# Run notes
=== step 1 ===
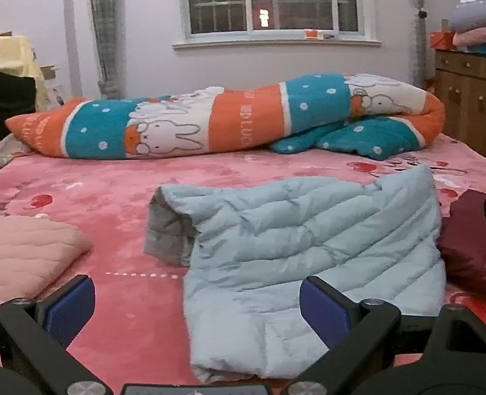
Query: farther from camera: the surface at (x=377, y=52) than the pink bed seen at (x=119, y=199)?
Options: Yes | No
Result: Yes
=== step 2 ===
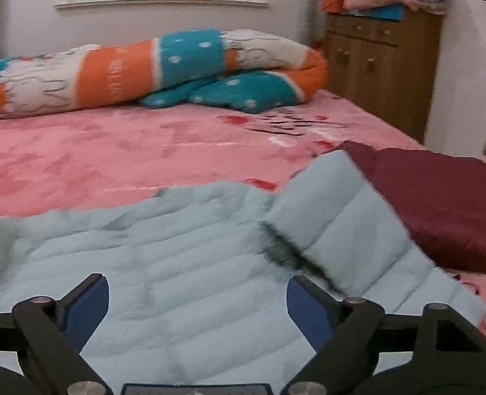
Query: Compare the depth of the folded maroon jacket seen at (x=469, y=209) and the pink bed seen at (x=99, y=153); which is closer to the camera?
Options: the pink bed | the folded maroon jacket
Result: the folded maroon jacket
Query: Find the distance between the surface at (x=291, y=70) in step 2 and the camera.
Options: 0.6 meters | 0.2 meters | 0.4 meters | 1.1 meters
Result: 1.1 meters
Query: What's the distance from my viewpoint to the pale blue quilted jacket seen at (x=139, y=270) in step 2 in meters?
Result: 0.3 meters
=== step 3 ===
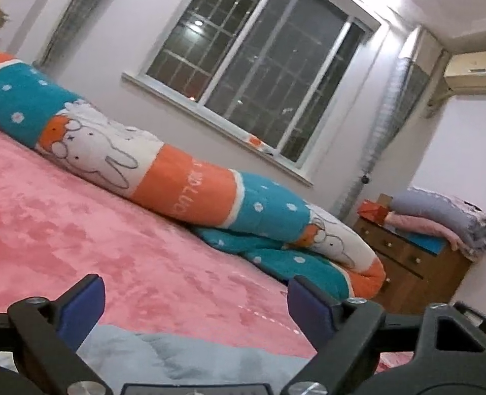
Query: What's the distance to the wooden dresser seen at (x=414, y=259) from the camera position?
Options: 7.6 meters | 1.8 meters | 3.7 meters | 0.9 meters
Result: 1.8 meters
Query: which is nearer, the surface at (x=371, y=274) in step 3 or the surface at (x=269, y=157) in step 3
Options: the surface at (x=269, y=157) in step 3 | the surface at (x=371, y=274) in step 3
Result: the surface at (x=371, y=274) in step 3
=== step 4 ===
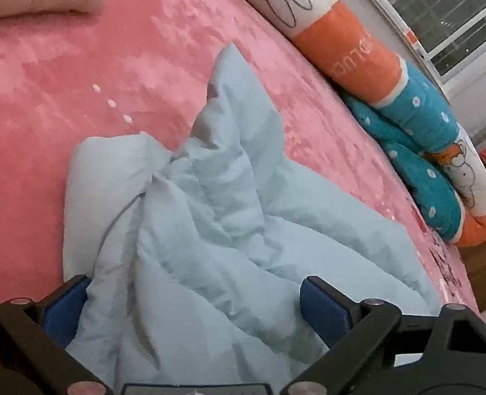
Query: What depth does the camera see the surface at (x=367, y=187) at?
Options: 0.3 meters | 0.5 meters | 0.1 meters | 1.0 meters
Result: 0.5 meters
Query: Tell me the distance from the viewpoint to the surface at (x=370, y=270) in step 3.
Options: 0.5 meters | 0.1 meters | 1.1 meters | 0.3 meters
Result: 1.1 meters
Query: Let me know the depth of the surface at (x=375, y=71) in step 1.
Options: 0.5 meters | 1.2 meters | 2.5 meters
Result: 2.5 meters
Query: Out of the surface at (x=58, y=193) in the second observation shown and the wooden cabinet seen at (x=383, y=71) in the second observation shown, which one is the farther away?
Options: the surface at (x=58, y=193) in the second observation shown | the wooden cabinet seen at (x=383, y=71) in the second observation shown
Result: the wooden cabinet seen at (x=383, y=71) in the second observation shown
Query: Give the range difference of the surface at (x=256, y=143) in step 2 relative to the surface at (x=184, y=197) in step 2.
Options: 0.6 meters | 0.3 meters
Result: 0.3 meters
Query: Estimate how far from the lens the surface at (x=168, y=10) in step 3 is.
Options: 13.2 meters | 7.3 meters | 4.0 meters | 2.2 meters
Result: 2.2 meters
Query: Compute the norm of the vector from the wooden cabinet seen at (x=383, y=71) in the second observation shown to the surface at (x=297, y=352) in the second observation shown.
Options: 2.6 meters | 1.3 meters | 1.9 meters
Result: 1.9 meters
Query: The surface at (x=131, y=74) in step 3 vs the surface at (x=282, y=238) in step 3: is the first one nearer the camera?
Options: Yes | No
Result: No
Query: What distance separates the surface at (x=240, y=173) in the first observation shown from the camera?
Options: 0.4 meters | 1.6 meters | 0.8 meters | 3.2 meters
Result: 0.8 meters
